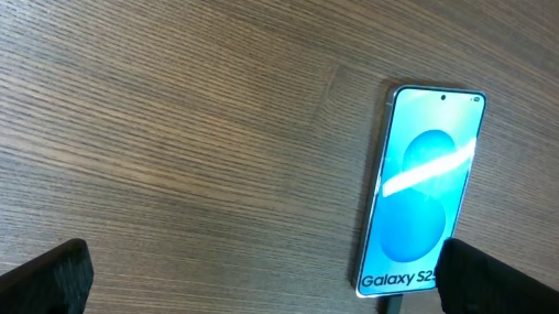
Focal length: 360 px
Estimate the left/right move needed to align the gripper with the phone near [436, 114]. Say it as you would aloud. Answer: one hundred six millimetres right
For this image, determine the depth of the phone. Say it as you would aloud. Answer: two hundred twenty-two millimetres
